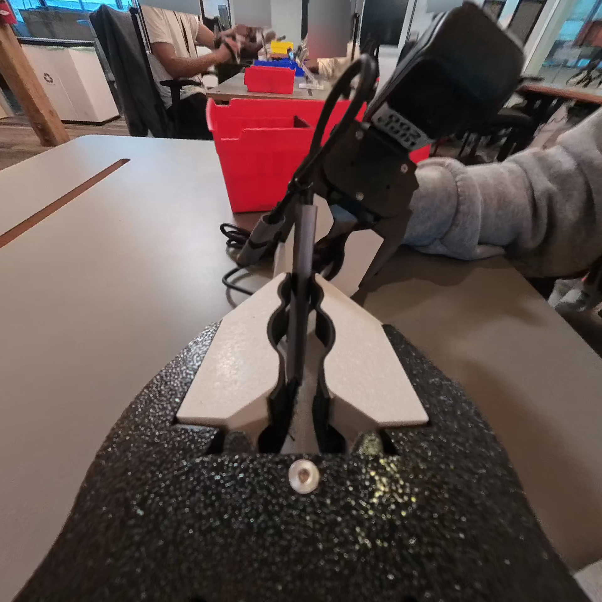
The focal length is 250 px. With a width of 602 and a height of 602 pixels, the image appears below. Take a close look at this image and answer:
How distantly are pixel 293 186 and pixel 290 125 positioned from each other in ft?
1.282

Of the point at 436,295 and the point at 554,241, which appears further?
the point at 554,241

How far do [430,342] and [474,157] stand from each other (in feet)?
10.117

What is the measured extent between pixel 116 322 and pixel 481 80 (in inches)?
10.93

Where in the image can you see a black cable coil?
(233, 234)

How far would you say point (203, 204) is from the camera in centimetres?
37.3

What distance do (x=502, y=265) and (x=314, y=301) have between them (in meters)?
0.288

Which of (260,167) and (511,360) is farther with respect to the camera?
(260,167)

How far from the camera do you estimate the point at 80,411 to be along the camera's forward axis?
6.43 inches

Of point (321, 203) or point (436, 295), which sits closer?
point (321, 203)

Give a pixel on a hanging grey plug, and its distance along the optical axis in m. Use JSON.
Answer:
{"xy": [260, 237], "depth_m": 0.203}

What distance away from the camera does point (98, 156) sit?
19.47 inches

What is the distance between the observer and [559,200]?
0.264 meters

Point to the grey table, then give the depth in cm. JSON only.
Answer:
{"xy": [114, 260], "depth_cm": 27.2}

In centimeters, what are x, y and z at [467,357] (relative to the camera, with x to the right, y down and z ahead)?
(13.6, 4.6, 20.5)

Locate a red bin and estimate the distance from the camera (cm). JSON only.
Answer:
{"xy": [267, 156], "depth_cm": 30.5}

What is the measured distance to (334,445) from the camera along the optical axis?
155 mm

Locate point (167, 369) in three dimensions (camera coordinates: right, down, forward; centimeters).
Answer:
(-4.0, 2.1, 7.6)

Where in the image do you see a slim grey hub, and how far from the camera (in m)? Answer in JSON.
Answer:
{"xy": [304, 247], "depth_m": 0.124}

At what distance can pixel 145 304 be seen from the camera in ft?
0.755

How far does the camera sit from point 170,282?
25.3 centimetres

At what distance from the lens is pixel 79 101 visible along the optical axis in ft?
10.245
